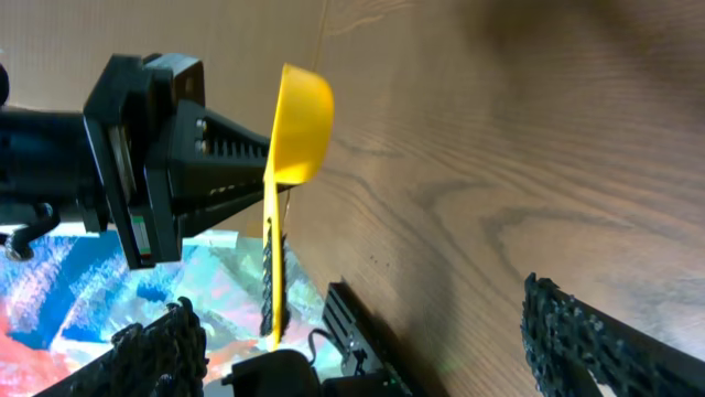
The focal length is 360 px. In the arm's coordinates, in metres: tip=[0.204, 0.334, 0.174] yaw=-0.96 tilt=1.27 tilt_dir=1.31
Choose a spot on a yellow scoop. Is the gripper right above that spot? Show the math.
Yellow scoop: at (304, 103)
Spot straight below the gripper: (696, 338)
Gap right in the image ≈ -0.049 m
Gap up in the image ≈ 0.105 m
Image right, in the arm's axes = (cos(yaw), sin(yaw)) = (cos(-0.96), sin(-0.96)) = (0.574, -0.819)
Image up, in the arm's axes = (-sin(yaw), cos(yaw)) = (0.819, 0.574)
Move = gap right × image right + gap up × image up = -0.049 × (0.574, -0.819) + 0.105 × (0.819, 0.574) = (0.058, 0.100) m
Goal = tip + move = (0.204, 0.334) + (0.058, 0.100) = (0.262, 0.434) m
Length of the move = √(0.058² + 0.100²) = 0.116 m
Lined up (within 0.02 m)? 0.116 ≥ 0.02, so no
